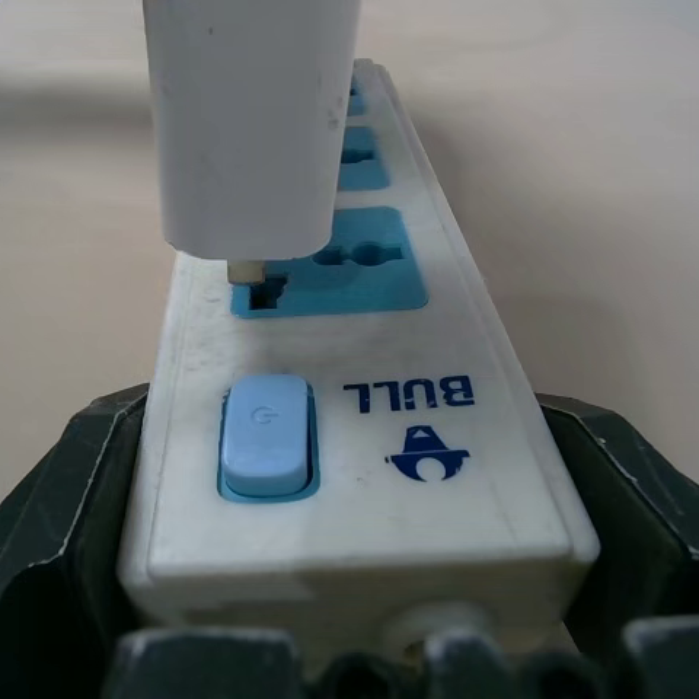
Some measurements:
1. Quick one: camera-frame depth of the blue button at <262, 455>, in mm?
67 millimetres or so.
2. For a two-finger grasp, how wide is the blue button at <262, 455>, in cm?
Approximately 1.0 centimetres.
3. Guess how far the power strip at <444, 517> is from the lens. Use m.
That's 0.064 metres.
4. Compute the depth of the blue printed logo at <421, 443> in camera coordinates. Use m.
0.071 metres, roughly.
